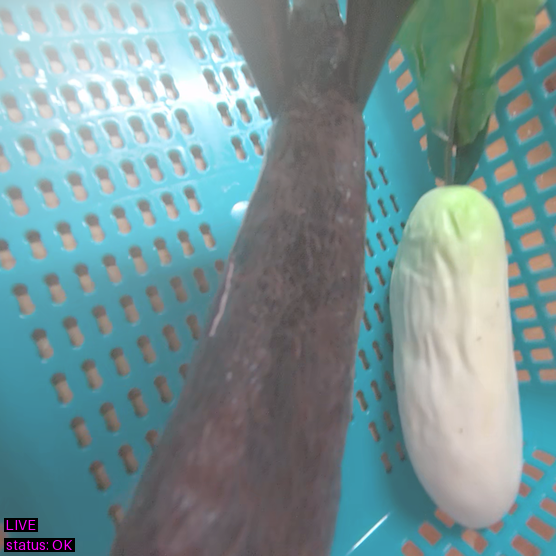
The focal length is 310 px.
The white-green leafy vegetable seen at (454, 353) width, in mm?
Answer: 47 millimetres
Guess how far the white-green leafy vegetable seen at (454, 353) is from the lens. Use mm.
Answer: 120 millimetres
